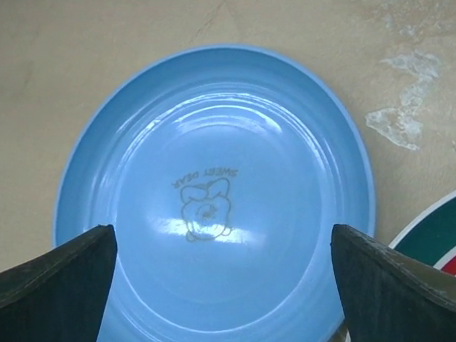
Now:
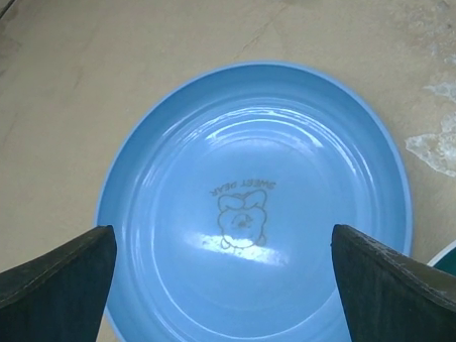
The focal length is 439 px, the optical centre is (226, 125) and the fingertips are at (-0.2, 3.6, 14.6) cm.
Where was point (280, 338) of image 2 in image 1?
[250, 329]
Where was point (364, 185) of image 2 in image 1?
[327, 166]
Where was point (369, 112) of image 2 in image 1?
[328, 92]
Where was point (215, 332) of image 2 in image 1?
[182, 327]
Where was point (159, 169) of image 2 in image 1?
[118, 165]
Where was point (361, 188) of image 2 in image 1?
[324, 169]
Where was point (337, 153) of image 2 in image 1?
[298, 136]
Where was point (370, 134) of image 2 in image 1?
[330, 115]
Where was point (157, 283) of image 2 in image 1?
[123, 280]
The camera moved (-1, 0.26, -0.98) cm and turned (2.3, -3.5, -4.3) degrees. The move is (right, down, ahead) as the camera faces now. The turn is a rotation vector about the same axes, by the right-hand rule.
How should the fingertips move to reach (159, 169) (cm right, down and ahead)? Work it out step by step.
In image 1: (118, 165)
Lens distortion: small
With the camera's turn undone = (118, 165) rotated by (-2.3, 3.5, 4.3) degrees = (142, 175)
Disparity in x = 142 − 159 = -17 px
Pixels from centre = 142 − 226 = -84 px
Depth = (focal length × move right − pixels from centre × move ahead) / disparity = (439 × (-1) − (-84) × (-0.98)) / (-17) = (-439 − 82.32) / (-17) = -521.32 / (-17) = 30.7 cm
Right of the camera = (x − centre x) × depth / focal length = (159 − 226) × 30.7 / 439 = -4.7 cm
Down from the camera = (y − centre y) × depth / focal length = (169 − 125) × 30.7 / 439 = 3.1 cm
Offset = (right, down, depth) − fingertips = (-4.7, 3.1, 30.7) − (-0.2, 3.6, 14.6) = (-4.5, -0.5, 16.1) cm
Between the fingers? no
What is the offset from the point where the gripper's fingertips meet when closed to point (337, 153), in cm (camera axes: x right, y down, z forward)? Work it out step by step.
In image 1: (298, 136)
Lens distortion: small
With the camera's turn undone = (298, 136) rotated by (-2.3, 3.5, 4.3) degrees = (324, 160)
Disparity in x = 324 − 337 = -13 px
Pixels from centre = 324 − 226 = 98 px
Depth = (focal length × move right − pixels from centre × move ahead) / disparity = (439 × (-1) − 98 × (-0.98)) / (-13) = (-439 − (-96.04)) / (-13) = -342.96 / (-13) = 26.4 cm
Right of the camera = (x − centre x) × depth / focal length = (337 − 226) × 26.4 / 439 = 6.7 cm
Down from the camera = (y − centre y) × depth / focal length = (153 − 125) × 26.4 / 439 = 1.7 cm
Offset = (right, down, depth) − fingertips = (6.7, 1.7, 26.4) − (-0.2, 3.6, 14.6) = (6.9, -1.9, 11.8) cm
Between the fingers? no
